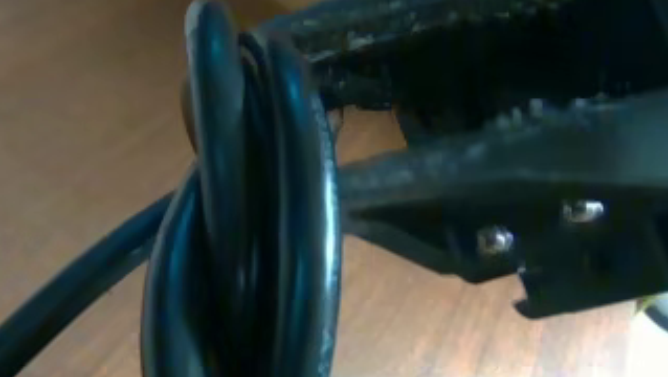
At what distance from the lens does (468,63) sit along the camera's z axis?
171 mm

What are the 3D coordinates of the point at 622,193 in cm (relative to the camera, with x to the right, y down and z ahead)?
(5.1, 0.1, 12.9)

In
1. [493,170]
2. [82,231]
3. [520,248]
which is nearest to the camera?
[493,170]

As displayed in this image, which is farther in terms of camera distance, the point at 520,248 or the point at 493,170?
the point at 520,248

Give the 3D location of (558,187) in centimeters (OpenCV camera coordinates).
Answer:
(3.9, 0.0, 12.6)

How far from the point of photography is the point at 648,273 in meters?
0.160

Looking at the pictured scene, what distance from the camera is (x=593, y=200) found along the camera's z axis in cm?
13.0

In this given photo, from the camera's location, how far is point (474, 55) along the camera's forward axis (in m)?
0.169

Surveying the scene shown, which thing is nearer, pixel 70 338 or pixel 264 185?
pixel 264 185

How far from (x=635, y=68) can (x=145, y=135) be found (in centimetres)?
55.5

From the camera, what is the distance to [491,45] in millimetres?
166

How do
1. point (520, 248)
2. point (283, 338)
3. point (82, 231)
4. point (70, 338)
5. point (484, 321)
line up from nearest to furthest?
point (283, 338) → point (520, 248) → point (70, 338) → point (82, 231) → point (484, 321)

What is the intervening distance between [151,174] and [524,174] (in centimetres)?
52.7

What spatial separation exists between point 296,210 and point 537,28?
110 mm

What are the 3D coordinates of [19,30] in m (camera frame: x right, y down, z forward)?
(-0.322, -0.162, 0.663)

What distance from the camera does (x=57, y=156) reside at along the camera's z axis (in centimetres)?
57.6

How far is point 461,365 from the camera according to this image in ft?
2.046

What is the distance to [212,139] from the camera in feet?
0.236

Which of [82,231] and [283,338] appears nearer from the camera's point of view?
[283,338]

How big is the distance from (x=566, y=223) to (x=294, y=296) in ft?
0.325

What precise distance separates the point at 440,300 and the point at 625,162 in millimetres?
554

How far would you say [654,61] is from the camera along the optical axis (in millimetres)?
140

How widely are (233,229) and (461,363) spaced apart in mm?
591
